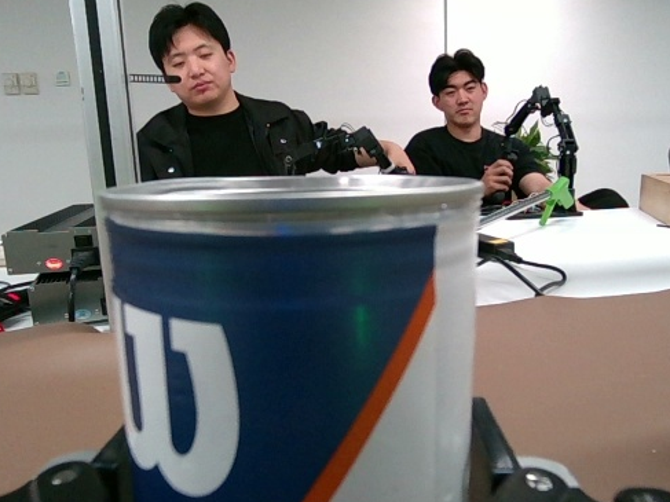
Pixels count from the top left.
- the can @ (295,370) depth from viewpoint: 9.0cm.
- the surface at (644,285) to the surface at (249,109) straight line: 116.7cm.
